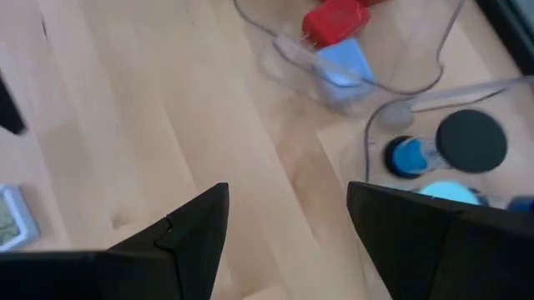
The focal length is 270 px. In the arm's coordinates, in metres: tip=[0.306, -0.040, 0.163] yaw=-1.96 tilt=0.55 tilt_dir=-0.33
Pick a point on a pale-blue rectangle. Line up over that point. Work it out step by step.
Pale-blue rectangle: pixel (342, 61)
Where the gripper would land: (281, 199)
Error right in the picture ≈ 0.060 m
Error up in the picture ≈ 0.137 m
Picture right, in the arm's axes = (cos(yaw), sin(yaw)) = (cos(-1.96), sin(-1.96)) = (-0.379, -0.925)
Picture up, in the arm's axes = (-sin(yaw), cos(yaw)) = (0.925, -0.379)
Move = error right × picture right + error up × picture up = 0.060 × (-0.379, -0.925) + 0.137 × (0.925, -0.379) = (0.104, -0.107) m
Target = tip + move = (0.306, -0.040) + (0.104, -0.107) = (0.410, -0.147) m
Distance to move = √(0.104² + (-0.107)²) = 0.149 m
Lined up already (within 0.02 m)? 0.149 ≥ 0.02, so no
